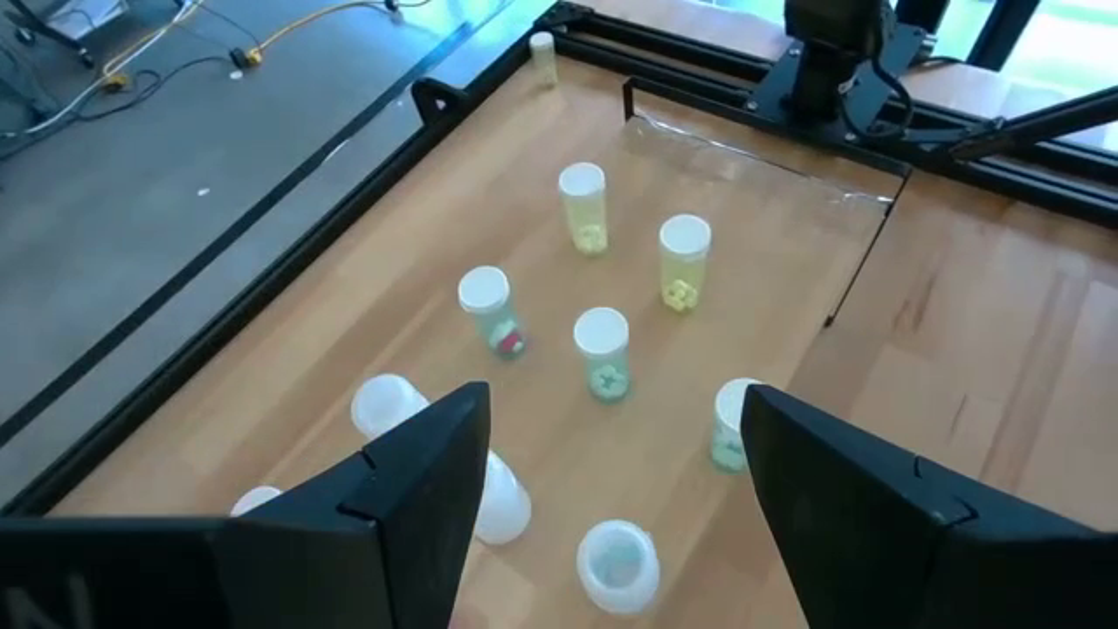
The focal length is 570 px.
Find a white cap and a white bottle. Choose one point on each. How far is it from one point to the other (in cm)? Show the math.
White cap: at (600, 325), depth ~ 27.5 cm
White bottle: at (507, 504), depth ~ 26.1 cm
Difference in the image plane ~ 9.3 cm
Depth difference = 27.5 - 26.1 = 1.4 cm
Distance = sqrt(difference in the image plane**2 + depth difference**2) = sqrt(9.3**2 + 1.4**2) = 9.4 cm
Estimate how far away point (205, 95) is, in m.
2.355
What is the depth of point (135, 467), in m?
0.497
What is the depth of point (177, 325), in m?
1.695
